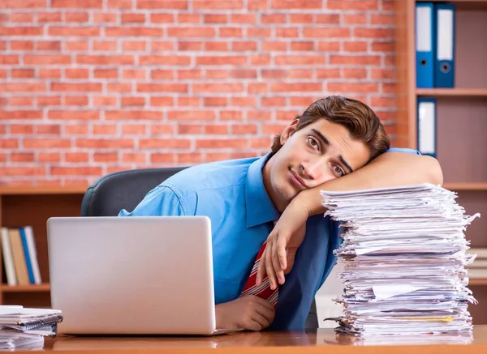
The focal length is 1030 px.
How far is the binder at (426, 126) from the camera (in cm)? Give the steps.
Opposite edges: (426, 97), (426, 154)
Actual size ~ 22.2 cm
Size in pixels = 154 - 97 = 57 px
Distance from the camera = focal length * actual size / size in pixels = 1030 * 22.2 / 57 = 401.2 cm
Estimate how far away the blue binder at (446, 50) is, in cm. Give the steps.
Opposite edges: (444, 3), (444, 87)
Actual size ~ 32.2 cm
Size in pixels = 87 - 3 = 84 px
Distance from the camera = focal length * actual size / size in pixels = 1030 * 32.2 / 84 = 394.8 cm
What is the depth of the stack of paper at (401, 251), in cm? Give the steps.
Opposite edges: (327, 214), (479, 214)
Actual size ~ 27.8 cm
Size in pixels = 479 - 327 = 152 px
Distance from the camera = focal length * actual size / size in pixels = 1030 * 27.8 / 152 = 188.4 cm
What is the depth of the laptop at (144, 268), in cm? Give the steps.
Opposite edges: (49, 274), (213, 274)
Actual size ~ 29.3 cm
Size in pixels = 213 - 49 = 164 px
Distance from the camera = focal length * actual size / size in pixels = 1030 * 29.3 / 164 = 184.0 cm
